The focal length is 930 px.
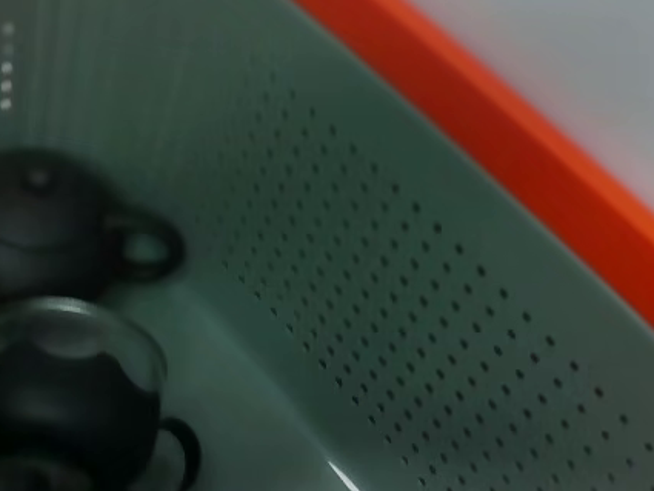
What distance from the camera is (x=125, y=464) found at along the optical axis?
31.7 cm

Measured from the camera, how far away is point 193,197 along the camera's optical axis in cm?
39.3

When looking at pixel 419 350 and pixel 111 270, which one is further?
pixel 111 270

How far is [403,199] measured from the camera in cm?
30.8

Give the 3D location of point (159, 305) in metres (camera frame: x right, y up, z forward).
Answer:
(-0.075, -0.027, 0.417)

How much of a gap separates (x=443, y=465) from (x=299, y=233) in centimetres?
10.1

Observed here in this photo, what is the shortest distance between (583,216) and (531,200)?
0.64 inches

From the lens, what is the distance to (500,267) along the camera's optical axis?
11.41 inches

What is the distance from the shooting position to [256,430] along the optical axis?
1.293ft

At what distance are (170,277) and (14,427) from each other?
5.38 inches

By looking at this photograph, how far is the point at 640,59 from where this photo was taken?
0.257 meters

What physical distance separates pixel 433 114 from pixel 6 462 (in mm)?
168

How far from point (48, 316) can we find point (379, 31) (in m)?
0.145

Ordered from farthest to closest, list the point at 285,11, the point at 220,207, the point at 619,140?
the point at 220,207, the point at 285,11, the point at 619,140

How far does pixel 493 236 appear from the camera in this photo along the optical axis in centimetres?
28.7

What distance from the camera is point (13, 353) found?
0.305 metres

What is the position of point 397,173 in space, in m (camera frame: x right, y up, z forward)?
(0.023, 0.024, 0.304)

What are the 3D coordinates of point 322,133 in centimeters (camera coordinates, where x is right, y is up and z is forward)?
(-0.2, 3.9, 32.1)

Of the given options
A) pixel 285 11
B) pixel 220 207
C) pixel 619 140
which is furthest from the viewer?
pixel 220 207

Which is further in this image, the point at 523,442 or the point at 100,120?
the point at 100,120

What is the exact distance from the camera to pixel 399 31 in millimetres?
281

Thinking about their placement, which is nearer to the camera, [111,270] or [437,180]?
[437,180]

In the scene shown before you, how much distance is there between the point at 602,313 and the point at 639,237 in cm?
2.7
